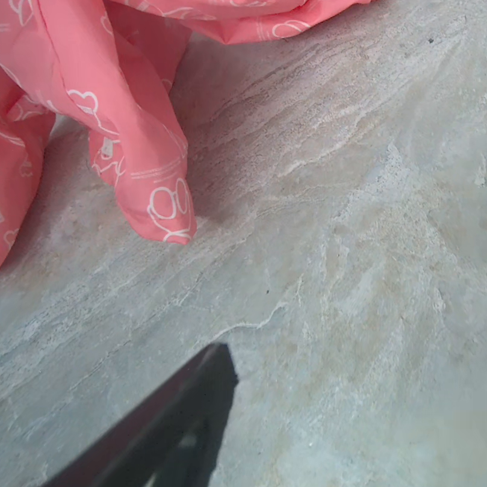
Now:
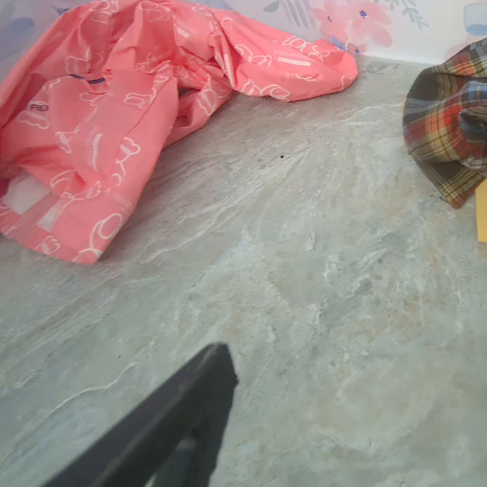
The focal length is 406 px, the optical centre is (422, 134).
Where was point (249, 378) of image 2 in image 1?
[416, 356]
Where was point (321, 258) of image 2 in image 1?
out of view
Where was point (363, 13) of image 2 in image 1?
out of view
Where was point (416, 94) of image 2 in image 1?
out of view
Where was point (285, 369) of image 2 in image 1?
[462, 354]
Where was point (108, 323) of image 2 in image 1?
[253, 247]
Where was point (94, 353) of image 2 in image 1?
[242, 282]
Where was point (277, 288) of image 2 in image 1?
[442, 234]
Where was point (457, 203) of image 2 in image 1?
out of view
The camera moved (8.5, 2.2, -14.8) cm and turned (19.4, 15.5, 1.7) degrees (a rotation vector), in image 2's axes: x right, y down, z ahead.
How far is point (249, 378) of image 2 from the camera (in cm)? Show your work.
Same point in image 1: (416, 356)
Lens distortion: small, but non-square pixels can throw off triangulation
Estimated depth ~ 34.4 cm
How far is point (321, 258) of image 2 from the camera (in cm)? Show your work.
Same point in image 1: out of view, so can't triangulate
Estimated depth ~ 41.9 cm
